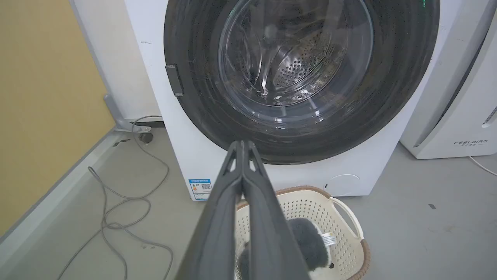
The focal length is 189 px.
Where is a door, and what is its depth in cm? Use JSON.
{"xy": [194, 116], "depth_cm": 42.0}
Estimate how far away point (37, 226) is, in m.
0.637
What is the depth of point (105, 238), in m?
0.600
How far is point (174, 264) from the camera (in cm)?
52.5
